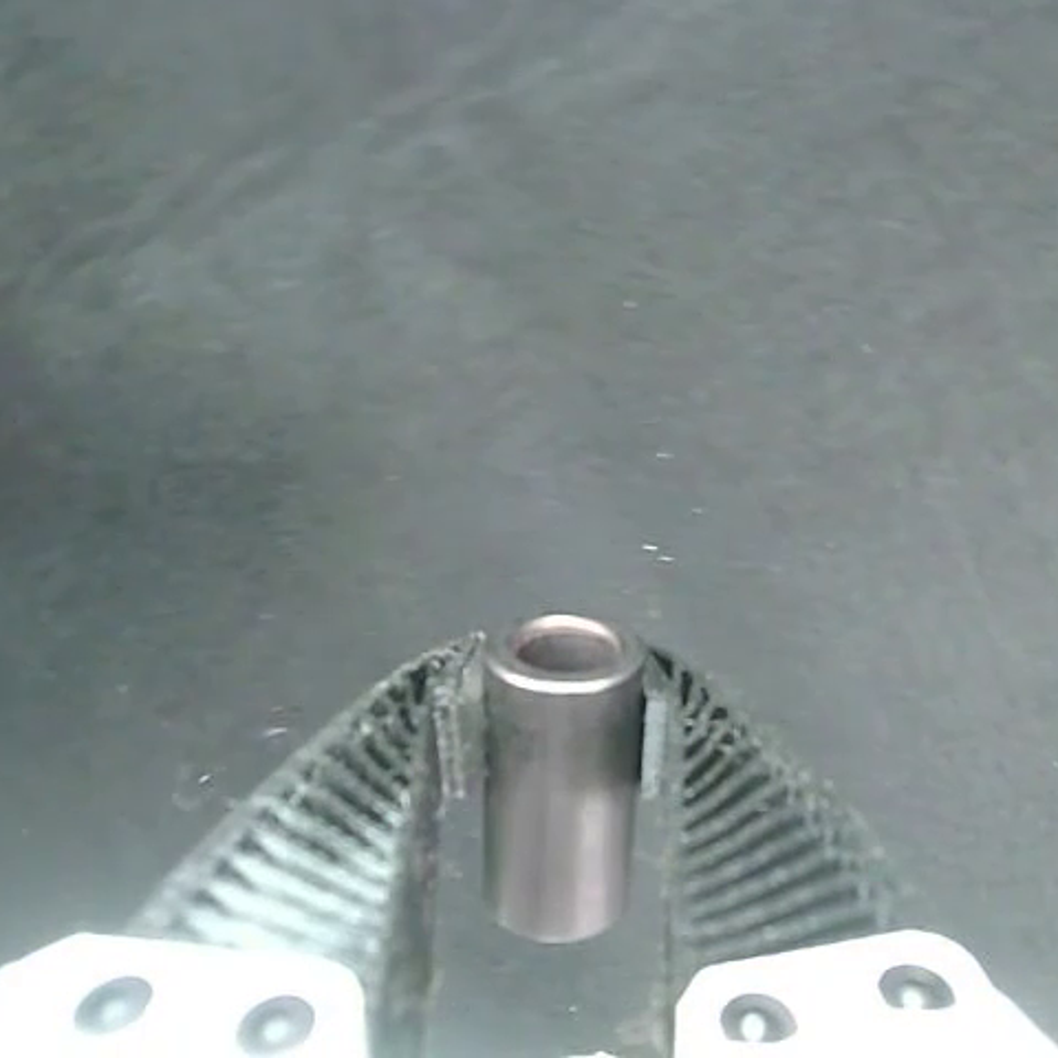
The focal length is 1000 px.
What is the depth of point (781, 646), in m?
0.216
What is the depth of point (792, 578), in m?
0.214
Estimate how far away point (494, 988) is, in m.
0.232
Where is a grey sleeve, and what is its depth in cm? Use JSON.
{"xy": [560, 796], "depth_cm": 12.0}
